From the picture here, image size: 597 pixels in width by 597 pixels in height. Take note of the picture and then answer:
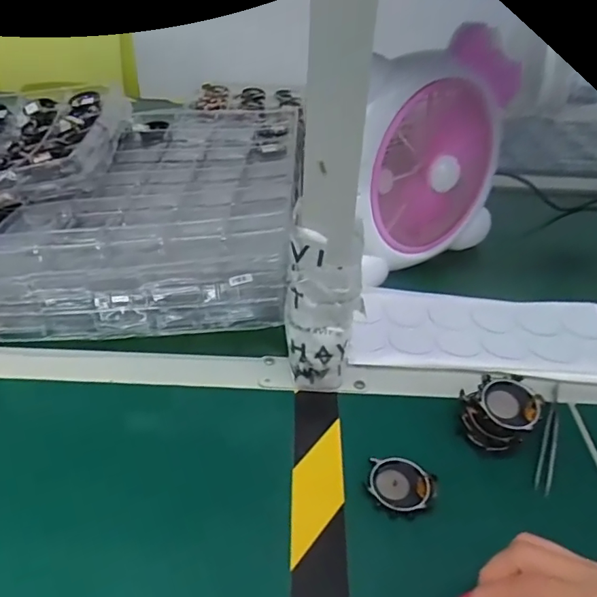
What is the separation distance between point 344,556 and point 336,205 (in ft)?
0.801

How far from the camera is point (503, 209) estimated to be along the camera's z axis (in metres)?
0.819

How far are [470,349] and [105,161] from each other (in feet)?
1.548

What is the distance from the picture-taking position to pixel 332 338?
0.446 metres

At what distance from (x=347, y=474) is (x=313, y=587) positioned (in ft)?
0.288

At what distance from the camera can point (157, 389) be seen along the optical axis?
1.657ft

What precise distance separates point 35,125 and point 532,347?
27.32 inches

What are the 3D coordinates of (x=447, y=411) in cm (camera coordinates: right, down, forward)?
(12.8, 9.8, 46.6)

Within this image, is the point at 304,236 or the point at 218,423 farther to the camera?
the point at 218,423

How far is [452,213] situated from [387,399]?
0.874 feet

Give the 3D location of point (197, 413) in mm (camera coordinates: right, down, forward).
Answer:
(-92, 104, 490)

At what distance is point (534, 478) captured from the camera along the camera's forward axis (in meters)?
0.417

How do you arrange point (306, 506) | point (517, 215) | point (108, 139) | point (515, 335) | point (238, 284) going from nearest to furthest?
1. point (306, 506)
2. point (238, 284)
3. point (515, 335)
4. point (108, 139)
5. point (517, 215)

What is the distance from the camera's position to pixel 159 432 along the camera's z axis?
489 mm

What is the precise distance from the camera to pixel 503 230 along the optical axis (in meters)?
0.840

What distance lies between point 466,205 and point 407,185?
92 millimetres

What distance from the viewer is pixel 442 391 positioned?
0.481 metres

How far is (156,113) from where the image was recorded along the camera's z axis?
813mm

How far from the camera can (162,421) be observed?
0.492 m

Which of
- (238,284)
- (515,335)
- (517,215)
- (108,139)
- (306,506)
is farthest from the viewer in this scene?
(517,215)

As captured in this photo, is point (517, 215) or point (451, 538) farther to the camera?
point (517, 215)

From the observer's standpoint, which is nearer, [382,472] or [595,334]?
[382,472]

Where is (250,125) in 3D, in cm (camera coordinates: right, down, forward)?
(-6.9, -24.8, 77.3)
